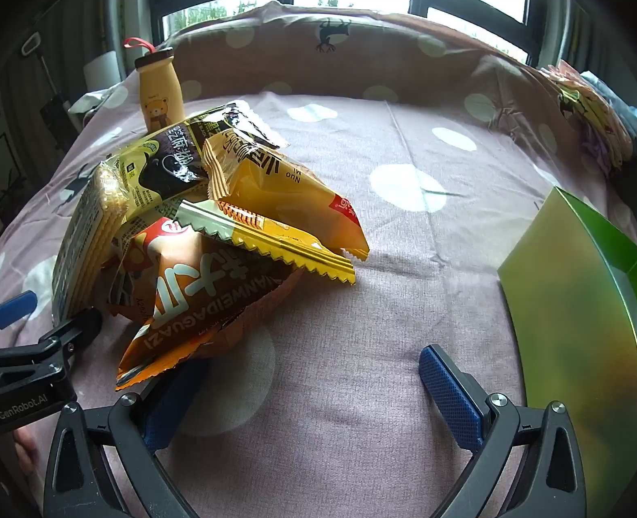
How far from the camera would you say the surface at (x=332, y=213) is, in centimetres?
11.4 centimetres
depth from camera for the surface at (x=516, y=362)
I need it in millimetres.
98 millimetres
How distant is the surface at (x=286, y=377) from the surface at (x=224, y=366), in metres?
0.028 metres
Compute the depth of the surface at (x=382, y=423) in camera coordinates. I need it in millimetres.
84 millimetres
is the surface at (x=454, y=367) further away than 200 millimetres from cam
no
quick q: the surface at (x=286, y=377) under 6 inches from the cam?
yes
